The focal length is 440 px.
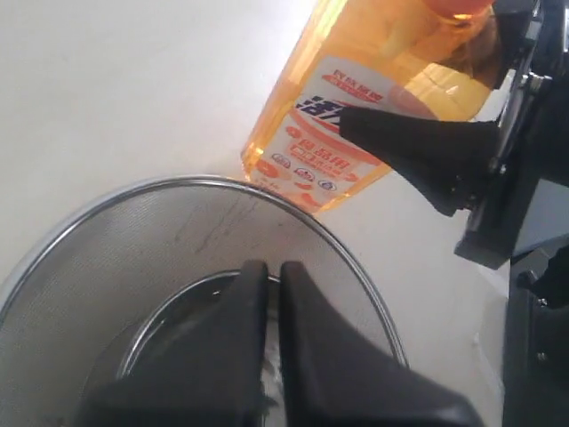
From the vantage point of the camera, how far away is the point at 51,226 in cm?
26.9

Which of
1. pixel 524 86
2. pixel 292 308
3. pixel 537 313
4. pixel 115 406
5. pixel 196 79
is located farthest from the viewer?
pixel 537 313

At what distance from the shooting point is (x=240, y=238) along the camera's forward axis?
0.289 metres

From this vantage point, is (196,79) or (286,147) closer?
(286,147)

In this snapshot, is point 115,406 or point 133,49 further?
point 133,49

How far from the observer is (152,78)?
370mm

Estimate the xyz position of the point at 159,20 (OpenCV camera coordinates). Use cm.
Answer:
(-11.4, -16.0, 40.7)

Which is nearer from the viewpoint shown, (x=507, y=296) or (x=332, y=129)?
(x=332, y=129)

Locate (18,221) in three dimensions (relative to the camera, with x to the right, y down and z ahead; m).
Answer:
(-0.156, 0.016, 0.260)

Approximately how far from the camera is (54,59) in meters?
0.327

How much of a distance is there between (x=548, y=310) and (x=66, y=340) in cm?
45.6

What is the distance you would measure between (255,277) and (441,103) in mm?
144

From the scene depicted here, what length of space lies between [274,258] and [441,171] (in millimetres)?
130

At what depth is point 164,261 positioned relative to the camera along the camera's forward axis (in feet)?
0.874

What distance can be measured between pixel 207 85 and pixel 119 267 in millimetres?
214

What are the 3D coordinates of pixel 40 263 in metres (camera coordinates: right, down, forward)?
(-0.109, 0.031, 0.199)

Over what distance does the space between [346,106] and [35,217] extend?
0.642 feet

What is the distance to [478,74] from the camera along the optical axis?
0.690ft

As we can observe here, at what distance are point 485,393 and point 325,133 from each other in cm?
32.2

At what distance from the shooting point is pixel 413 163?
0.731 ft

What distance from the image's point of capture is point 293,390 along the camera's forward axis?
0.081 m

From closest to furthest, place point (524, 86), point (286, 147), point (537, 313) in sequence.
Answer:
point (524, 86) < point (286, 147) < point (537, 313)

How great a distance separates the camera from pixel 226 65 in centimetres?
43.2
